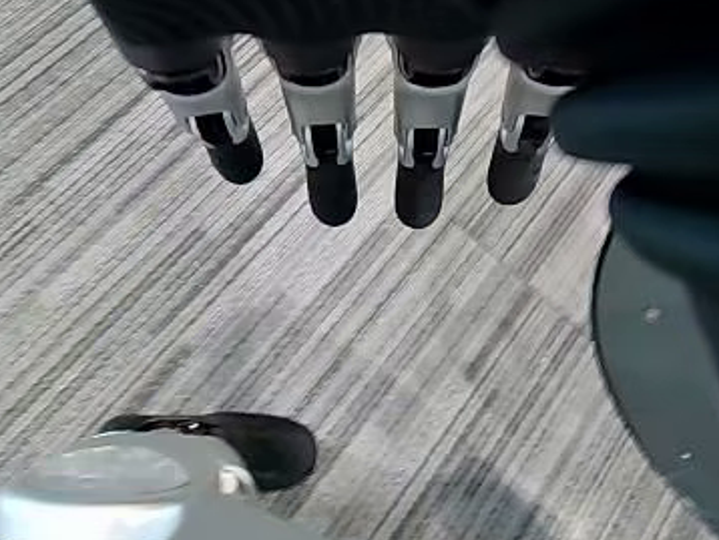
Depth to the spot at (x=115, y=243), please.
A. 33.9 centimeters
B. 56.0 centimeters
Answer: B.
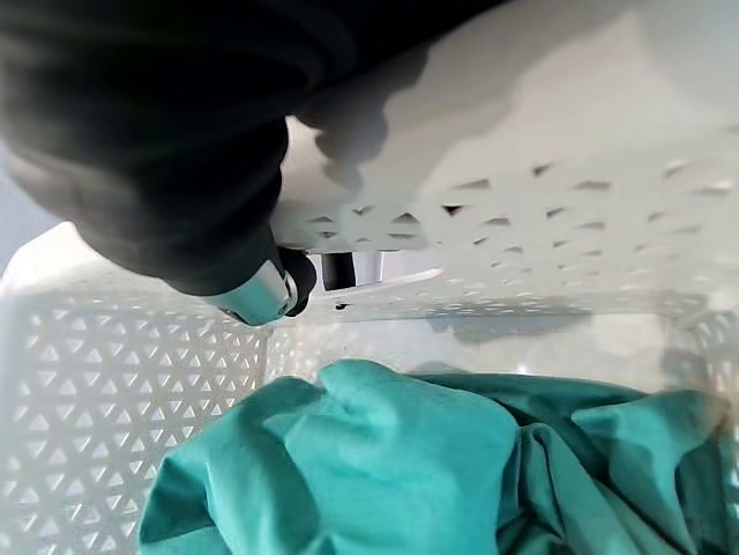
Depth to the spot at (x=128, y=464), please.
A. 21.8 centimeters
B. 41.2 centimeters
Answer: A.
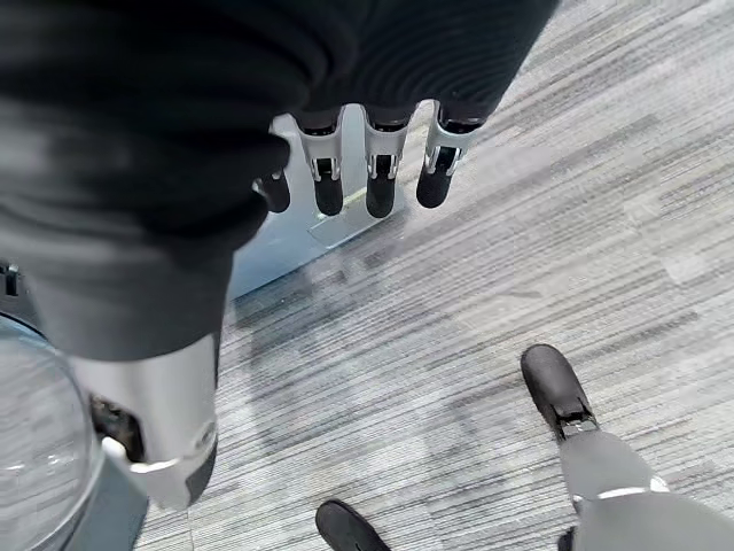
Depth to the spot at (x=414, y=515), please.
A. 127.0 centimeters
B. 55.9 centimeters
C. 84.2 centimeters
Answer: B.
